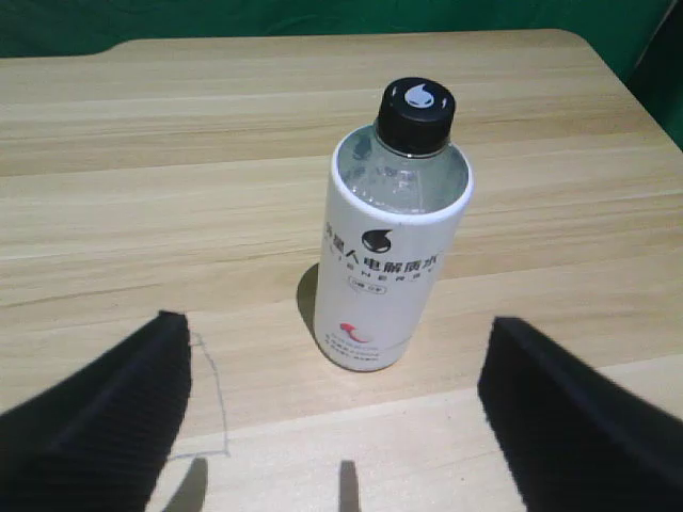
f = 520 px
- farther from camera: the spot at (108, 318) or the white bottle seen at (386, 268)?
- the spot at (108, 318)
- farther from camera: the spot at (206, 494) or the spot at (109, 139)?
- the spot at (109, 139)
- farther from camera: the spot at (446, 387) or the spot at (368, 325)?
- the spot at (446, 387)
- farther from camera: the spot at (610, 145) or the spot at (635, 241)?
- the spot at (610, 145)
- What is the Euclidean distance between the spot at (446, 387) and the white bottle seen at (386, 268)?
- 12.9 centimeters
